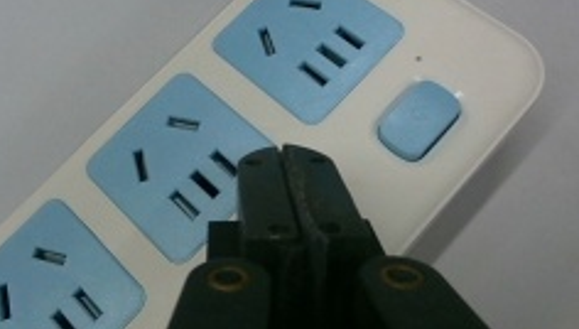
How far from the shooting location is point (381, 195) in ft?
0.38

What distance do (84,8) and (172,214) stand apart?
0.10 m

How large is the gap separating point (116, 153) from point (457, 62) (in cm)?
8.2

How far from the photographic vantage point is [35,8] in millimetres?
176

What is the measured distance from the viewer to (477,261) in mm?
141

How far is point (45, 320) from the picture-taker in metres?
0.11

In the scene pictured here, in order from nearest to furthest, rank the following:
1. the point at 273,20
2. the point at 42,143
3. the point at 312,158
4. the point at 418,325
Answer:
the point at 418,325, the point at 312,158, the point at 273,20, the point at 42,143

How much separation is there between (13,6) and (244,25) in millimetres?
99

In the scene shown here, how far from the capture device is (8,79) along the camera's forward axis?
0.17 m

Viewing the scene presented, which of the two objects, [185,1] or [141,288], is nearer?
[141,288]

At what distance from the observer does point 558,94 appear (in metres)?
0.15

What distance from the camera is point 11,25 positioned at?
175 millimetres

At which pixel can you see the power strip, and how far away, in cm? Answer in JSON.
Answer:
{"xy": [87, 217], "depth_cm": 11.7}

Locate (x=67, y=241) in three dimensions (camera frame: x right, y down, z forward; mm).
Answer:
(-50, 17, 115)

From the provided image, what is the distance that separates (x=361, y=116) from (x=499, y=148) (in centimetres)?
5.0

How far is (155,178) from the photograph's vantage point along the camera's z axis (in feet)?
0.39

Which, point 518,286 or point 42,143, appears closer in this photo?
point 518,286

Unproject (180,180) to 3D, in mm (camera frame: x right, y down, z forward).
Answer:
(-25, 4, 119)
